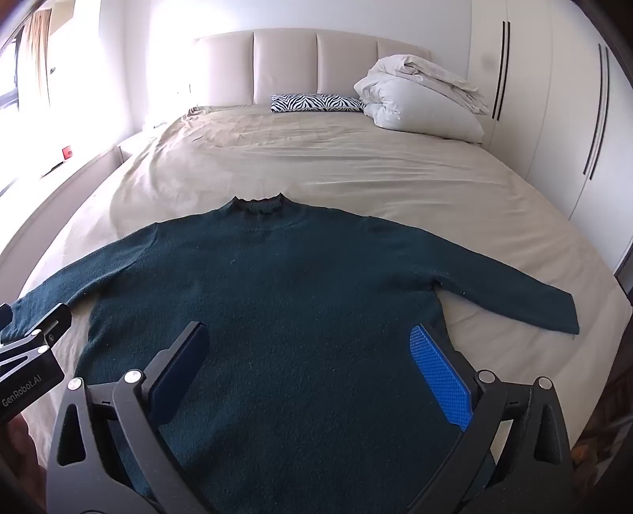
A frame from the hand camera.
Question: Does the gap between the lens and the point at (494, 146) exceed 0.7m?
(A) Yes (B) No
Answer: A

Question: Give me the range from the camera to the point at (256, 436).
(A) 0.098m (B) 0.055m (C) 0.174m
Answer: C

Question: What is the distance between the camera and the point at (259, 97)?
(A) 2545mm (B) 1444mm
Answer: B

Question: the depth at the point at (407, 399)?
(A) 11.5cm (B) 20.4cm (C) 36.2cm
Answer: B

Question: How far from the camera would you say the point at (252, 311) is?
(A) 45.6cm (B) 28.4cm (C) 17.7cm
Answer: B

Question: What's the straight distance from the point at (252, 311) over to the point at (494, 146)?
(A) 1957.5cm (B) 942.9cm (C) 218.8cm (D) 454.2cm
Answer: C

